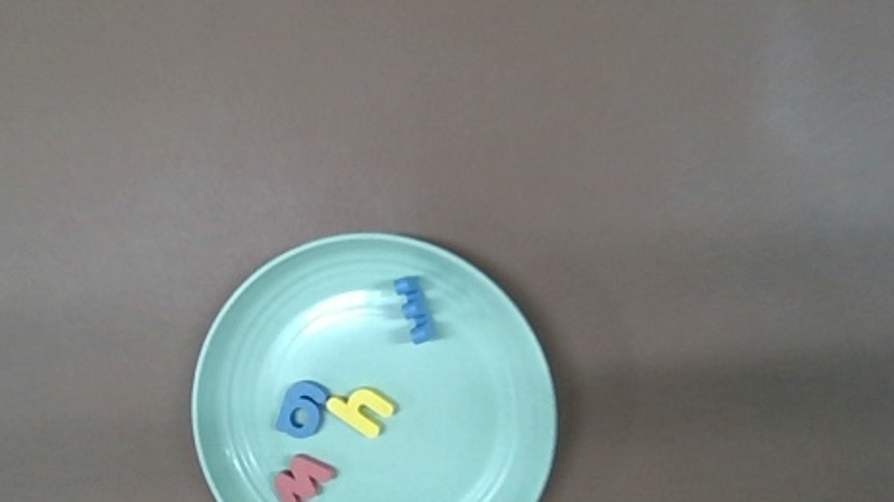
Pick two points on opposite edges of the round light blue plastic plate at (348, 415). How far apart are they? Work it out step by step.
Real size ≈ 19.8 cm
Edge pixels: (194, 415), (555, 415)
Size in pixels = 555 − 194 = 361 px
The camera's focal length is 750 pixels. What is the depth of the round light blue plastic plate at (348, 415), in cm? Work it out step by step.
Distance from the camera = focal length × real size / size in pixels = 750 × 19.8 / 361 = 41.1 cm
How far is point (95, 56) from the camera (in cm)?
44.9
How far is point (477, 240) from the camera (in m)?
0.417
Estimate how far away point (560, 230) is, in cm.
41.0
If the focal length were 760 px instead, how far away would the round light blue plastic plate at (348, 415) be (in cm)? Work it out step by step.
Distance from the camera = focal length × real size / size in pixels = 760 × 19.8 / 361 = 41.7 cm
